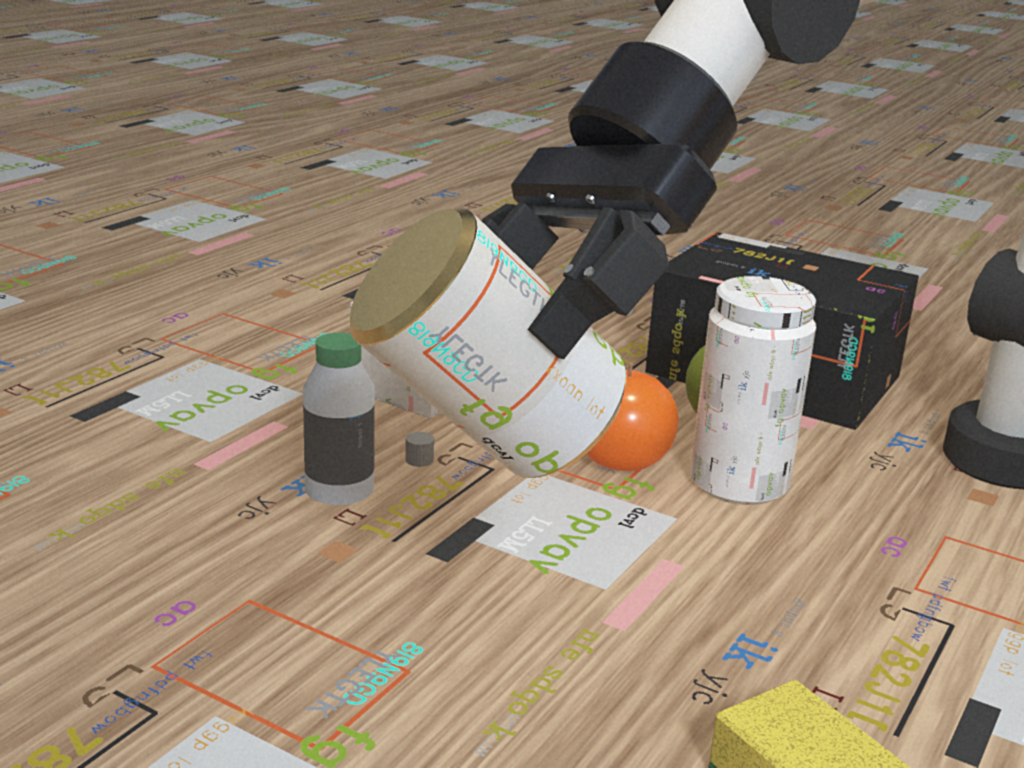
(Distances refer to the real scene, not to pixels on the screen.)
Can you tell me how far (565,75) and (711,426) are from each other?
1520 mm

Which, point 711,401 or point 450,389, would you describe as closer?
point 450,389

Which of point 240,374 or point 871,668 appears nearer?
point 871,668

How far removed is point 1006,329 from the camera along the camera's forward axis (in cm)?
90.0

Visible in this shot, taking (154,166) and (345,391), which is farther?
(154,166)

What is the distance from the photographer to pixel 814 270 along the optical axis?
106.0 centimetres

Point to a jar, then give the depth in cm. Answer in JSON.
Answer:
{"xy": [752, 389], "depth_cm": 84.2}

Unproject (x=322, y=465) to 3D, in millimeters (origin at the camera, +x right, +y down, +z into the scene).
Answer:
(-127, 55, 845)

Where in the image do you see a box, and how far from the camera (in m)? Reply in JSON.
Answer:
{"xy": [843, 318], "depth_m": 0.975}

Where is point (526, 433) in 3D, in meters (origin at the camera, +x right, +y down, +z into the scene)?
(0.006, 0.021, 0.547)

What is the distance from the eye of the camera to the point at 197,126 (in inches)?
70.58

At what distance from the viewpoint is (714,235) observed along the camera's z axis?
44.68 inches

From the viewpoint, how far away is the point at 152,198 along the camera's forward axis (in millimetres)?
1470

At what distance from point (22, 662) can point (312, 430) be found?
23.6cm

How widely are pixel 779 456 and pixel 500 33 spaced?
6.436 ft

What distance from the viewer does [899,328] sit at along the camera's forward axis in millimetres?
1049

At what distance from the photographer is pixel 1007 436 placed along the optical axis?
926 mm

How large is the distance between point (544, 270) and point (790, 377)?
0.506 m

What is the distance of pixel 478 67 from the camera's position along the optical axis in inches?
90.51
